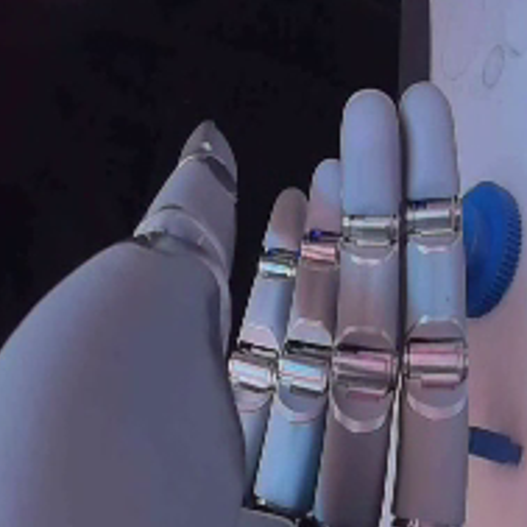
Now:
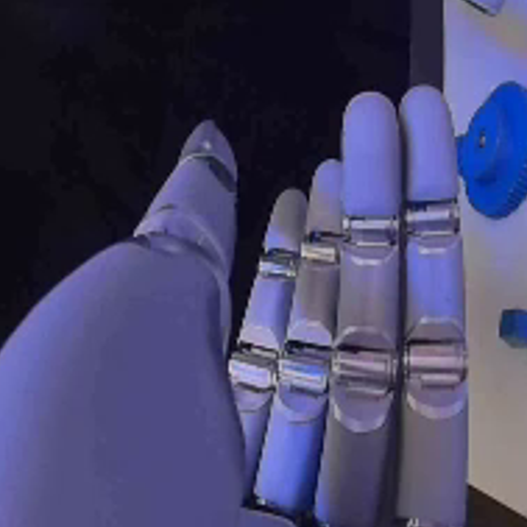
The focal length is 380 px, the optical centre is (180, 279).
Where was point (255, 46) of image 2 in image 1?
[243, 92]
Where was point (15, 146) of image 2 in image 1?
[1, 176]
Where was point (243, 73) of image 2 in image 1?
[231, 120]
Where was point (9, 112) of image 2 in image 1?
out of view
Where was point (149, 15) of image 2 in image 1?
[139, 54]
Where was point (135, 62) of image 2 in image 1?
[123, 101]
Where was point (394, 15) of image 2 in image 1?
[384, 66]
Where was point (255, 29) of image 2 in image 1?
[244, 75]
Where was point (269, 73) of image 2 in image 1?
[256, 121]
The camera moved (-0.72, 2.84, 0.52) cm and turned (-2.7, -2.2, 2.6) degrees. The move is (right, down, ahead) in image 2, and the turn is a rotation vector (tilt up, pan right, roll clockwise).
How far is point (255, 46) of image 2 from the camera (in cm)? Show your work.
Same point in image 1: (243, 92)
Lens distortion: too large to triangulate
Depth ≈ 59.9 cm
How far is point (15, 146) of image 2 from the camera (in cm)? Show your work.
Same point in image 1: (1, 176)
Lens distortion: too large to triangulate
Depth ≈ 63.8 cm
